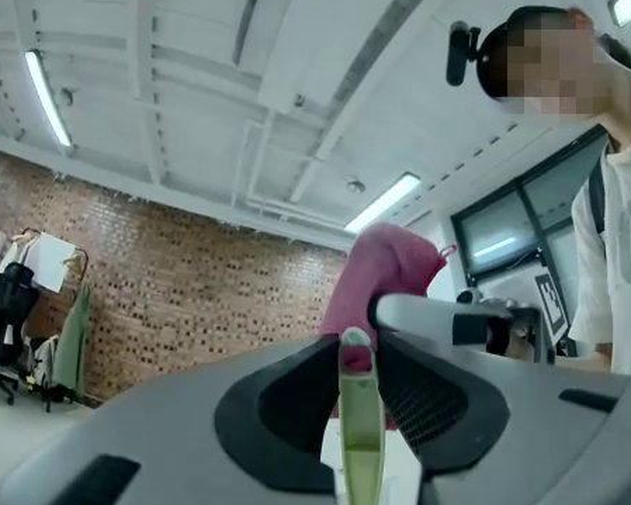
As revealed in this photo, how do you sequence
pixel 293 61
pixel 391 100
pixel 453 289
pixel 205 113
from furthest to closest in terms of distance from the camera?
pixel 453 289
pixel 205 113
pixel 391 100
pixel 293 61

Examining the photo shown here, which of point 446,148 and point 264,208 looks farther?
point 264,208

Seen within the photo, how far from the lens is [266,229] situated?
2.931 meters

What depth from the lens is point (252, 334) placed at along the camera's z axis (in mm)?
2464

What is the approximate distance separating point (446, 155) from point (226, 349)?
10.749 feet

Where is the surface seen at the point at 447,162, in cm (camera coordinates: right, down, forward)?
(150.2, -103.0, 201.4)

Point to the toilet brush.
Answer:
(359, 460)

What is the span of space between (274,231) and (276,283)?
713 mm

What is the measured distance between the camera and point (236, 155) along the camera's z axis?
7.437ft

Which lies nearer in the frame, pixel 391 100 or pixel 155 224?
pixel 391 100

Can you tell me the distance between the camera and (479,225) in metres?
2.178

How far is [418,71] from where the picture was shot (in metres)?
1.195

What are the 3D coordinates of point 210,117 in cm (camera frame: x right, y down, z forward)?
(-109.5, -129.5, 181.7)

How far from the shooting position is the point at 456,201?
89.17 inches

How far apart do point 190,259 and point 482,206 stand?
3.664m

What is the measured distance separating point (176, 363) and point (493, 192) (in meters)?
4.109

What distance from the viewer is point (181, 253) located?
2.437 metres

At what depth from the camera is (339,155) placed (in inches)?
85.23
